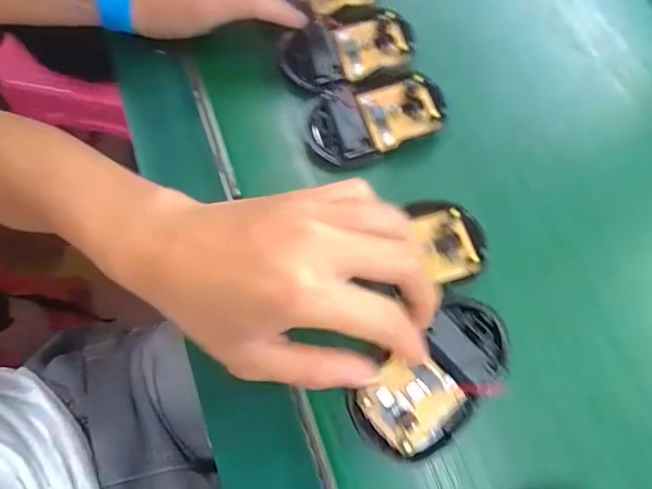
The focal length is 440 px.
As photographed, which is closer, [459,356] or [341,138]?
[459,356]

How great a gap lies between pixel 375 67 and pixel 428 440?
0.241m

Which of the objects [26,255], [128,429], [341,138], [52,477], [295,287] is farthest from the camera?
[26,255]

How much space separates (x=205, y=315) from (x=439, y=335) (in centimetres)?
12.9

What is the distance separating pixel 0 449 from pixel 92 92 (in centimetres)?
53.0

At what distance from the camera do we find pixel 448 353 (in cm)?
23.9

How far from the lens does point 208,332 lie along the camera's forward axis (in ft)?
0.618

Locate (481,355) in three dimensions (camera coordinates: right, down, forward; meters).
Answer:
(0.086, 0.061, 0.240)

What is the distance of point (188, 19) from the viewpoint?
293mm

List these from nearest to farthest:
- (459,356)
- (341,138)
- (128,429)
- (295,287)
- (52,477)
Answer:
(295,287), (459,356), (341,138), (52,477), (128,429)

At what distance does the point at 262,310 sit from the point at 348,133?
15.7 centimetres

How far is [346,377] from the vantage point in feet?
0.651

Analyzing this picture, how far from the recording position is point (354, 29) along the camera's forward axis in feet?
1.042

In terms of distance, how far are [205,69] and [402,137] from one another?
0.166m

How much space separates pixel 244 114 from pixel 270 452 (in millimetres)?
266

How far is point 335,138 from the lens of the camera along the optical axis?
0.283m

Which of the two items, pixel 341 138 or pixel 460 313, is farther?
pixel 341 138

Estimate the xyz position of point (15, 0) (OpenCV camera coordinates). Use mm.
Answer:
(-197, -155, 282)

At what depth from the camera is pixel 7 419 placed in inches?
14.43

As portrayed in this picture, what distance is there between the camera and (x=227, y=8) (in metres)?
0.284

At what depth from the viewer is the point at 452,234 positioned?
263 mm

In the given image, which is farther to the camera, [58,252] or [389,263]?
[58,252]

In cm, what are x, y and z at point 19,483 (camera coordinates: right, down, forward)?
(-22.5, 17.6, 32.6)
